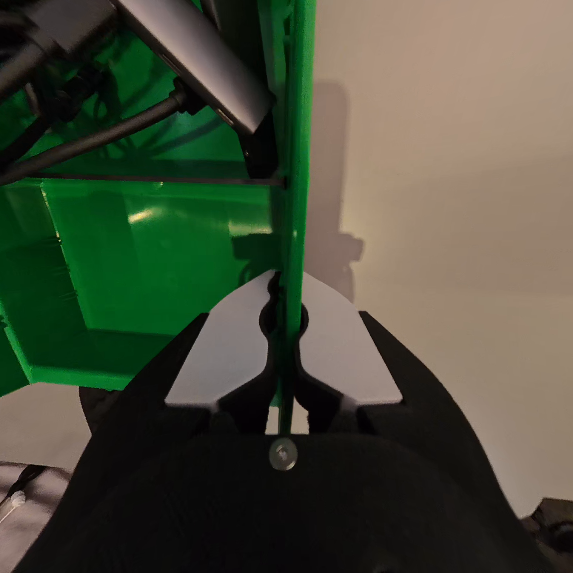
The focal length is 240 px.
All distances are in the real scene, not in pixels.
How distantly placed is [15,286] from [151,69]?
17.2cm

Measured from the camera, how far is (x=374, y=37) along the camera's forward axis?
13.3 cm

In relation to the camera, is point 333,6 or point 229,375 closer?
point 229,375

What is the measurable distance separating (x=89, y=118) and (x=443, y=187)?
0.774ft

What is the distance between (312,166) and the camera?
162mm

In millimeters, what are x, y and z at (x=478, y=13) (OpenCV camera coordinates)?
(101, -143, 126)

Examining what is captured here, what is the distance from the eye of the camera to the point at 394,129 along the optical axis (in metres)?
0.148

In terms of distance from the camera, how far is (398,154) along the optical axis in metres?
0.153

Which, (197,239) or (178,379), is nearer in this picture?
(178,379)

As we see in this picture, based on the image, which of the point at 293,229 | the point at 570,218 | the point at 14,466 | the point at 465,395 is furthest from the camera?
the point at 14,466

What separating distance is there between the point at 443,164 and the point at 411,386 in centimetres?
15.0

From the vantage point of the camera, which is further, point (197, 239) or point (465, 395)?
point (465, 395)

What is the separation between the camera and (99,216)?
0.599 feet

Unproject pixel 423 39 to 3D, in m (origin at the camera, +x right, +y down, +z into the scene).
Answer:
(0.075, -0.135, 0.132)

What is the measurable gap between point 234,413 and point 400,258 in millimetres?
157

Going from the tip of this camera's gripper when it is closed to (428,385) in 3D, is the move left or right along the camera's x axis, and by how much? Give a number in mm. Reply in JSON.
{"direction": "right", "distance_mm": 42}

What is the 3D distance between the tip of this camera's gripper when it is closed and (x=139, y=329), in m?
0.156

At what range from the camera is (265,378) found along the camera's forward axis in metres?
0.071

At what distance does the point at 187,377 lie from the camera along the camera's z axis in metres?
0.070

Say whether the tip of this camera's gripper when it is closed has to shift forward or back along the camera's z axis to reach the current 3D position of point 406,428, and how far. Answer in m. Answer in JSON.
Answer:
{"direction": "back", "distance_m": 0.087}

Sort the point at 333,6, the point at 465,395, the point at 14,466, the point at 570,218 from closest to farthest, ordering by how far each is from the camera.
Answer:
the point at 333,6 → the point at 570,218 → the point at 465,395 → the point at 14,466

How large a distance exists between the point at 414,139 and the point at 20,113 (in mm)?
250

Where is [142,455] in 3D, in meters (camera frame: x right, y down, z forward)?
(-0.032, 0.037, 0.053)

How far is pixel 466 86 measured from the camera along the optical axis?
0.450 ft

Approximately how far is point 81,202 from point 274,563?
0.233 meters

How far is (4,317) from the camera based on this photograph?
16.5 centimetres

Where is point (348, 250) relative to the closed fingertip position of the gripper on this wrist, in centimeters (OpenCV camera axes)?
(4.7, -2.0, 3.3)
